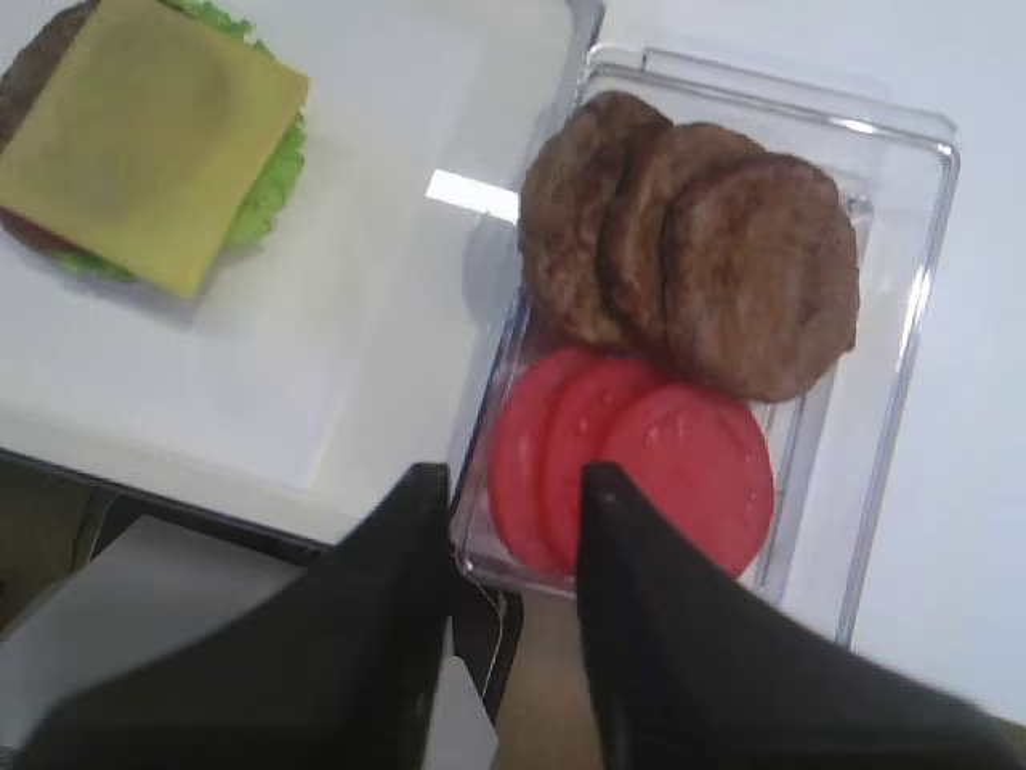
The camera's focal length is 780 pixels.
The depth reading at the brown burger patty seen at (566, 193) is 10.1 in.
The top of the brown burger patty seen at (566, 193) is 2.6 in above the tabletop.
